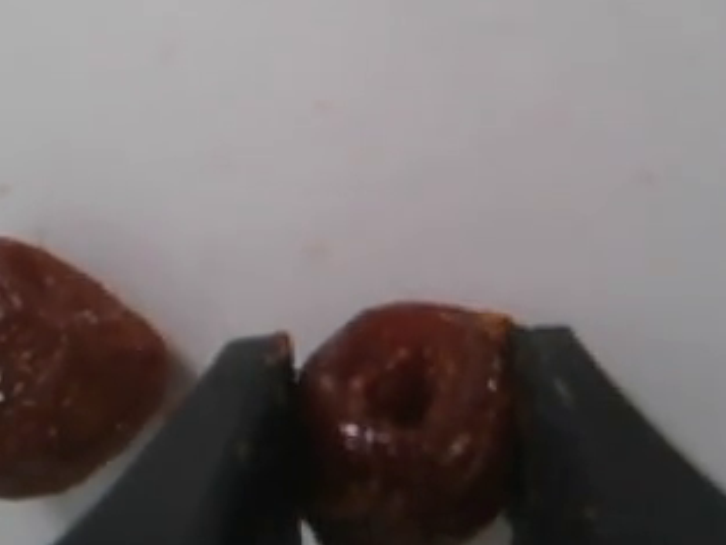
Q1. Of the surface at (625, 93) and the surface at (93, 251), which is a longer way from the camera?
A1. The surface at (93, 251).

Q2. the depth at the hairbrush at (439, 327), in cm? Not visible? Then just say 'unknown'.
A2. unknown

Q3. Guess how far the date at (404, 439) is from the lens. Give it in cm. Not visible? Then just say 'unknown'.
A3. ~11.2 centimetres.

